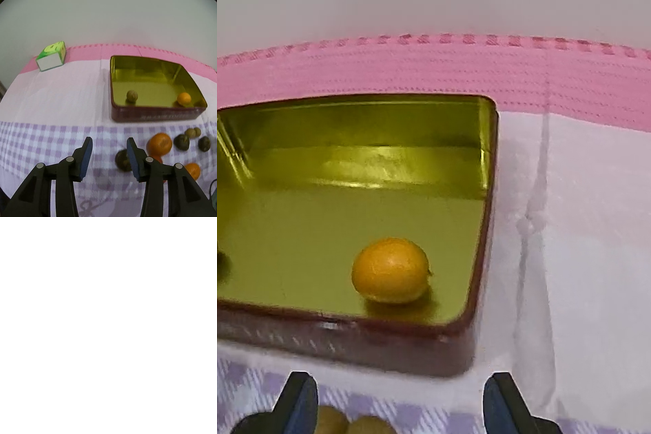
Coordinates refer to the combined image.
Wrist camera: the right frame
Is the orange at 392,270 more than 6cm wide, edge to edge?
No
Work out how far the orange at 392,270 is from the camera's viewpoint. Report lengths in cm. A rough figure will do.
21
